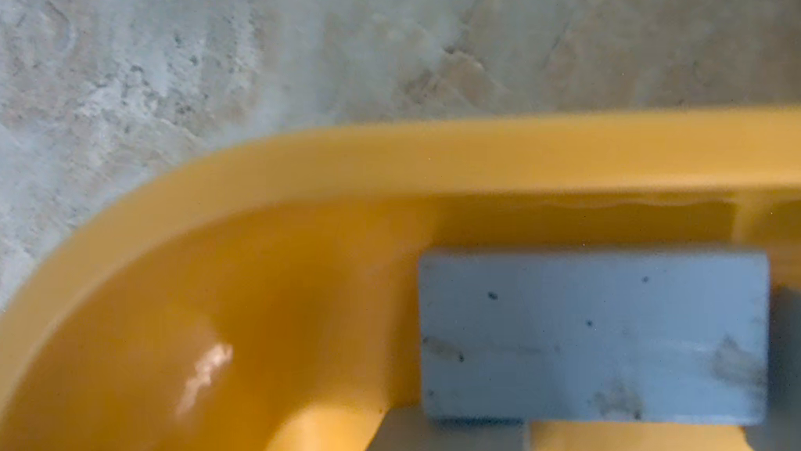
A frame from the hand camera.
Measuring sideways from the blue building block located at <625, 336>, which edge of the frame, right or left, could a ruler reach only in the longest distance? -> Left.
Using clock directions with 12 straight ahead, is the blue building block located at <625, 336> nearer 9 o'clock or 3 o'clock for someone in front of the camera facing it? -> 9 o'clock.
